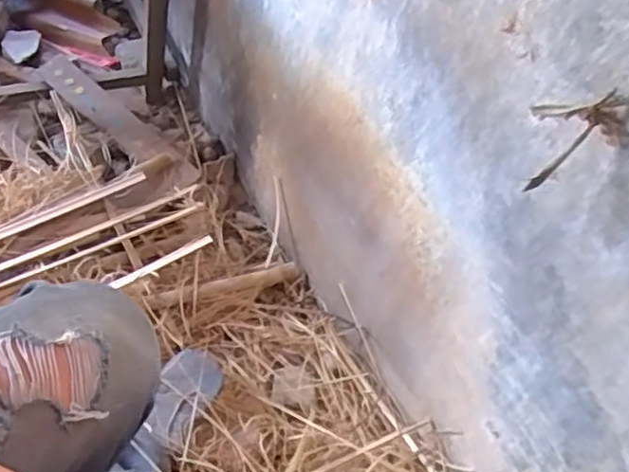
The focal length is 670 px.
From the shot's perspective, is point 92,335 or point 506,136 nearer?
point 92,335

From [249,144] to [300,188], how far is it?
0.16m

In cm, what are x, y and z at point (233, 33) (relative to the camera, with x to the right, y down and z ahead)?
(-13.3, -32.3, 106.0)

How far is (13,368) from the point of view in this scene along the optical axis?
36.0cm

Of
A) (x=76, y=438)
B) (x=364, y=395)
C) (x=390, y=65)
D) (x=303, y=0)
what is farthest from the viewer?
(x=364, y=395)

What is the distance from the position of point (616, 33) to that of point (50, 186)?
0.81m

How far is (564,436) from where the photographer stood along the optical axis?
2.209 feet

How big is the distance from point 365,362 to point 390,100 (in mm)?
390

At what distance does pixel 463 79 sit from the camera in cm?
65.2

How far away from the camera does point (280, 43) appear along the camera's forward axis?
36.80 inches

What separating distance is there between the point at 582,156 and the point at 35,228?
2.433 ft

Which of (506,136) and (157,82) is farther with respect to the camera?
(157,82)

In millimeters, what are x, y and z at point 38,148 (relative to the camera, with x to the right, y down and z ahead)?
(-489, -156, 1115)

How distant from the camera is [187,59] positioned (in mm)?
1287

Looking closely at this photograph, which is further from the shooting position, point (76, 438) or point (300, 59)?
point (300, 59)

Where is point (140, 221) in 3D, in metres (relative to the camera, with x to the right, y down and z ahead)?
(-0.276, -0.023, 1.025)

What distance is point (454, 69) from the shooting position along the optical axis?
0.66 meters

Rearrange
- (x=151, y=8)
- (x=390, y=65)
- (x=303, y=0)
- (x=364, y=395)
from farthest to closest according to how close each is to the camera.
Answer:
(x=151, y=8)
(x=364, y=395)
(x=303, y=0)
(x=390, y=65)

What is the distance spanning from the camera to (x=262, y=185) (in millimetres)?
1138

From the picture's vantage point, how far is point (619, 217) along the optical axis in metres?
0.55

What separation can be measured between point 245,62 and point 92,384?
0.77 meters

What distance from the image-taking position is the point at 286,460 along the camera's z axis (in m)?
0.87

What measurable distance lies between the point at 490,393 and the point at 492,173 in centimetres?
23.9
